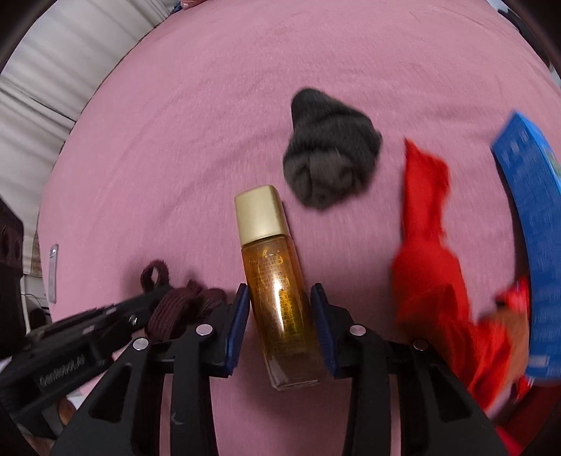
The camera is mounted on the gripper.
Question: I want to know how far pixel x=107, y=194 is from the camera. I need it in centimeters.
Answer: Approx. 25.1 centimeters.

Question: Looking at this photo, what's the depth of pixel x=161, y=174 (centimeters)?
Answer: Approx. 20.6 centimeters.

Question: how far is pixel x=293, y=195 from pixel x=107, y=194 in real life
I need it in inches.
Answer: Approx. 11.6 inches.

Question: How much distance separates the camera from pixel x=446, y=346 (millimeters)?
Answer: Approx. 55 millimeters.

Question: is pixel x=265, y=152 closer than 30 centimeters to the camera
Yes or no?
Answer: Yes.

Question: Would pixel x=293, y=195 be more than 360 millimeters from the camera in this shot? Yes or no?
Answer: No.

